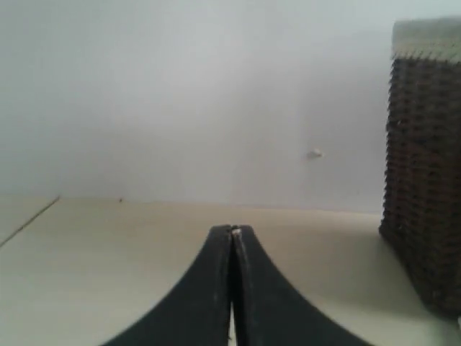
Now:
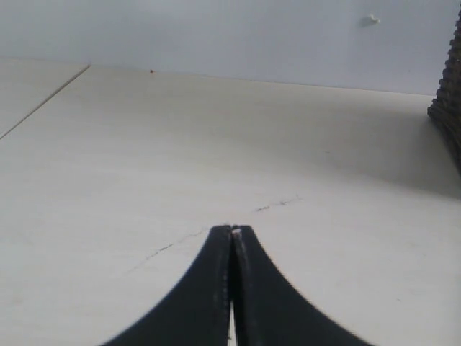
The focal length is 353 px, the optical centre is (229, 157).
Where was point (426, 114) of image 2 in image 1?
[378, 233]
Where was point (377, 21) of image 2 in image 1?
[321, 155]
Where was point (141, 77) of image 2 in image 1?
[110, 206]
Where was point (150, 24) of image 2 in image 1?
[122, 158]
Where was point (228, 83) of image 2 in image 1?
[195, 209]
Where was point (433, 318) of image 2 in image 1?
out of view
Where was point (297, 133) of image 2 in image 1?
hidden
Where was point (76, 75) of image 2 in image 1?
[45, 207]
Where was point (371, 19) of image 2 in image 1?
[316, 154]
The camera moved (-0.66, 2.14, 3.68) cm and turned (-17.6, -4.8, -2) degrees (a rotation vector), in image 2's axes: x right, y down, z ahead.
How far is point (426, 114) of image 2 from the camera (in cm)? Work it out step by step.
Same point in image 1: (378, 233)
Lens distortion: small
Corrected for the turn = (378, 233) rotated by (17.6, 4.8, 2) degrees = (410, 130)
Parallax in x = 410 − 426 = -16 px
Pixels from centre = 410 − 229 = 181 px
Depth = (focal length × move right − pixels from centre × move ahead) ÷ parallax = (353 × (-0.66) − 181 × 3.68) ÷ (-16) = (-232.98 − 666.08) ÷ (-16) = -899.06 ÷ (-16) = 56.2 cm
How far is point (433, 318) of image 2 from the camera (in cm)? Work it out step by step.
Same point in image 1: out of view, so can't triangulate
Depth by eye ≈ 28.0 cm
